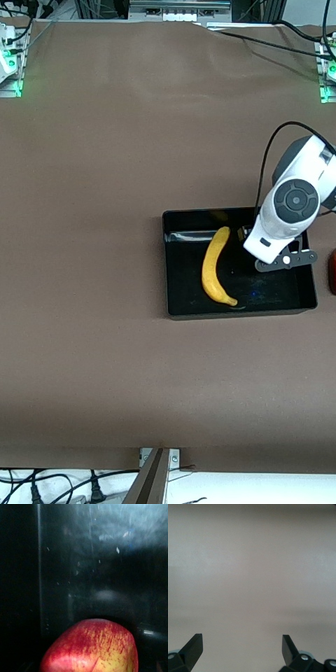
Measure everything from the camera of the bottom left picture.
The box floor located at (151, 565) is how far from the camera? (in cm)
Close to 15.7 centimeters.

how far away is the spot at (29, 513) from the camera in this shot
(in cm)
I'd estimate 15.5 centimeters.

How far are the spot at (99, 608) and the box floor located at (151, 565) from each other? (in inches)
roughly 2.3 inches

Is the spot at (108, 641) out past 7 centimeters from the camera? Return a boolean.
True

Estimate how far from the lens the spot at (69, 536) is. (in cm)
Estimated at 16.6 centimeters.

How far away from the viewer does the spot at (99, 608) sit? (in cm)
Its depth is about 18.0 centimeters.

